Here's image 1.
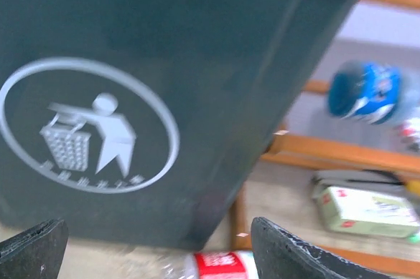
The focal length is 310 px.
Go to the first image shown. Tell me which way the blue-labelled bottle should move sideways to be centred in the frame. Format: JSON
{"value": "left"}
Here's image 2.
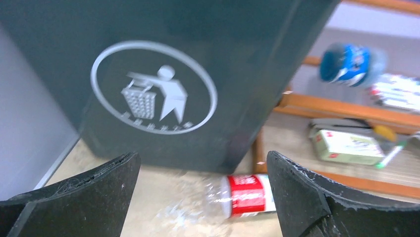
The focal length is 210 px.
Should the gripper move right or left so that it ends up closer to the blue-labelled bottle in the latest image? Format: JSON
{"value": "right"}
